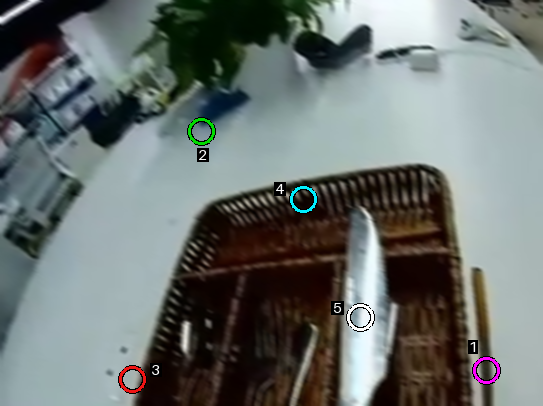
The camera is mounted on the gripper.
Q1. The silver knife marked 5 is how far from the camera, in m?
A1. 0.119m

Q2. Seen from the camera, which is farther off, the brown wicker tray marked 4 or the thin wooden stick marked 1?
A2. the brown wicker tray

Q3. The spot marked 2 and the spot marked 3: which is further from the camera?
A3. the spot marked 2

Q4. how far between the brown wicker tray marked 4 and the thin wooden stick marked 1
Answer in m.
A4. 0.234m

